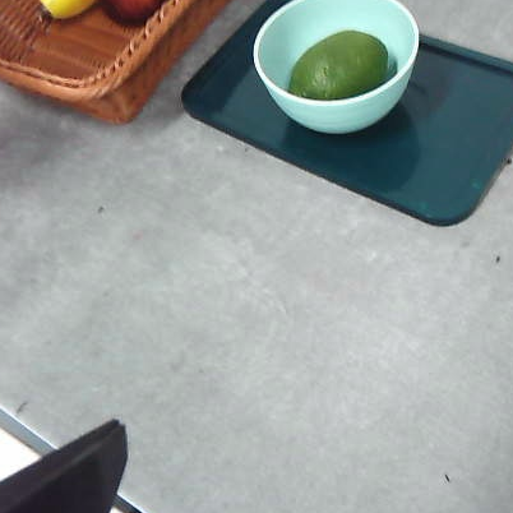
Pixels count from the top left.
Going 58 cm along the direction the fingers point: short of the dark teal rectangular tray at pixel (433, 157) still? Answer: nope
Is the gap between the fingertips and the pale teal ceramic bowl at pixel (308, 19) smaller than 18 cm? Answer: nope
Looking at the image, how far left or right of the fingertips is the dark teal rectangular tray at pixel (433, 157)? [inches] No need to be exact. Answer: It comes to 3 in right.
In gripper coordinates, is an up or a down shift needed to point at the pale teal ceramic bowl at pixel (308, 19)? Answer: It's up.
